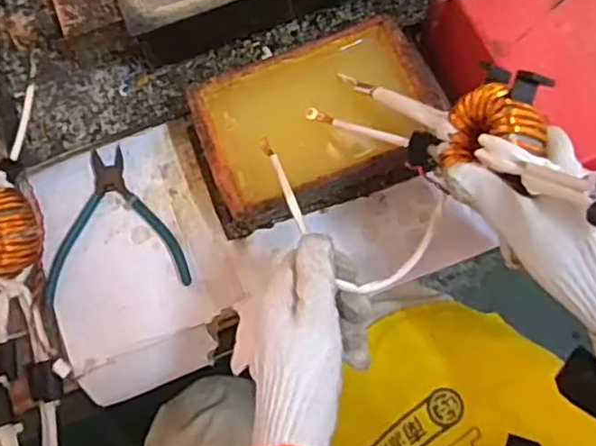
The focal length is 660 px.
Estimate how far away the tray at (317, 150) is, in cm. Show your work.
Opposite edges: (202, 174), (439, 87)
Physical size across the view ≈ 22.7 cm
Size in pixels = sqrt((439 - 202)^2 + (174 - 87)^2) = 252 px
Depth = focal length * physical size / size in pixels = 660 * 22.7 / 252 = 59.5 cm
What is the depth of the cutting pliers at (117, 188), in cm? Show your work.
Opposite edges: (118, 145), (52, 308)
Physical size across the view ≈ 16.0 cm
Size in pixels = sqrt((118 - 52)^2 + (308 - 145)^2) = 176 px
Depth = focal length * physical size / size in pixels = 660 * 16.0 / 176 = 60.0 cm
